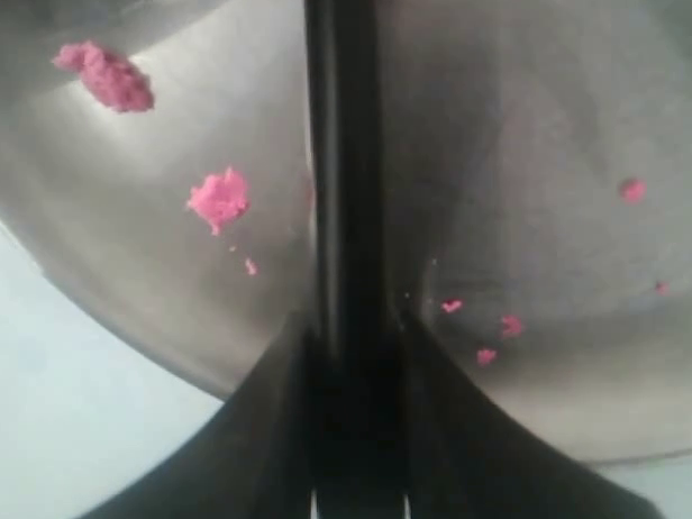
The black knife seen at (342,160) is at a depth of eleven centimetres.
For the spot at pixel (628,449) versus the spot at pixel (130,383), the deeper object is the spot at pixel (130,383).
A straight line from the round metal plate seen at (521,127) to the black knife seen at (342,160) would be four centimetres long.
